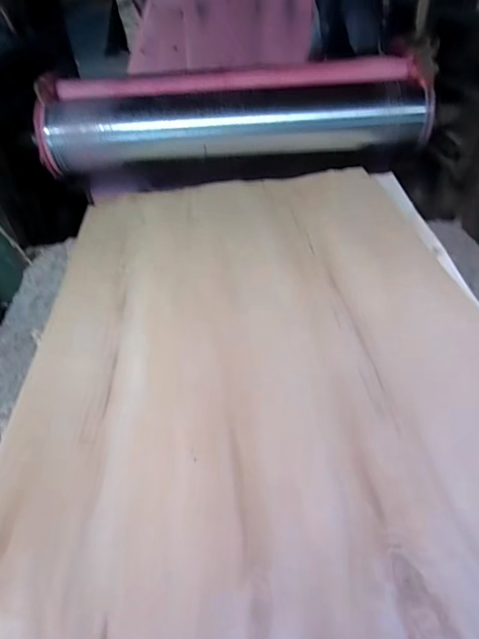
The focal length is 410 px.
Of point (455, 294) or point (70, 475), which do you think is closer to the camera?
point (70, 475)

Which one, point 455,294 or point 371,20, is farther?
point 371,20

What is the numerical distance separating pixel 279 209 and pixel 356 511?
2.598ft

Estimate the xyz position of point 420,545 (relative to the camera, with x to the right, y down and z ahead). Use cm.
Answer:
(21.5, 26.8, 48.4)

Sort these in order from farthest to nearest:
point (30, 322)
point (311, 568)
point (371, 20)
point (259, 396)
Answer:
point (371, 20) > point (30, 322) > point (259, 396) > point (311, 568)

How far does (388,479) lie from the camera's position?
55.1 centimetres

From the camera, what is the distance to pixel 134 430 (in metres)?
0.629

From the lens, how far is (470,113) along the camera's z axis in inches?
45.50

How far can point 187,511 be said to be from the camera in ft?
1.717

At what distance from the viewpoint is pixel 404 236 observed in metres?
0.961

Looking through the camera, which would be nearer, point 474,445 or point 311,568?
point 311,568

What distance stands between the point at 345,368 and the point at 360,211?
20.68 inches

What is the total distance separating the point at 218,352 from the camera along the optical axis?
2.458ft

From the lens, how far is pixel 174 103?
1.137 meters

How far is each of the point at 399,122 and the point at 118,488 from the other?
3.767ft

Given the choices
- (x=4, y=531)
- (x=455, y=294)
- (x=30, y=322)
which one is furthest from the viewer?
(x=30, y=322)

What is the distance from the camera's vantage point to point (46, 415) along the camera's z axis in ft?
2.127

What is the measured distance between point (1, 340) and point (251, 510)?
746 millimetres

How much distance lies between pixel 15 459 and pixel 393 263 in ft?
2.612

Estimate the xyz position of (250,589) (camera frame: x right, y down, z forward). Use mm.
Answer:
(13, 294, 445)

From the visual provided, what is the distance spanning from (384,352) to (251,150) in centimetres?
77.6

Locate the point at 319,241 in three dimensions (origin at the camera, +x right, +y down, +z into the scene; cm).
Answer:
(18.9, -18.6, 97.0)

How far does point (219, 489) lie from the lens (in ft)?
1.779
